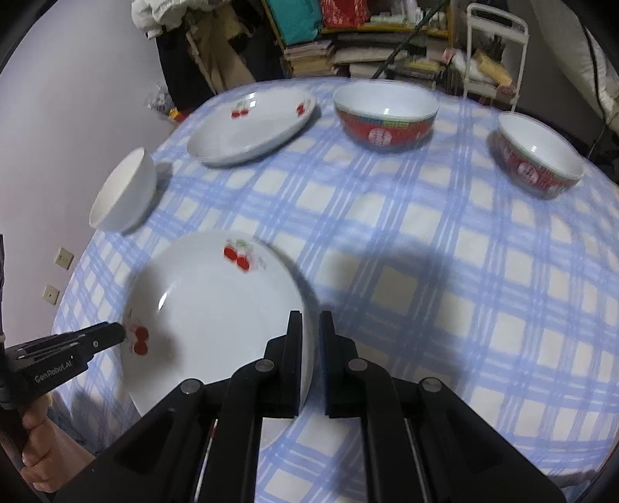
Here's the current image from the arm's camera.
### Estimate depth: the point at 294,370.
The depth is 3.0 in.

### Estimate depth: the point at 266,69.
The depth is 34.7 in.

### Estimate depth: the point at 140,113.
The depth is 31.8 in.

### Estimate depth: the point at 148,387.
The depth is 6.0 in.

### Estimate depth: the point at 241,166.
The depth is 10.5 in.

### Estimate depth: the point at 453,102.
The depth is 10.0 in.

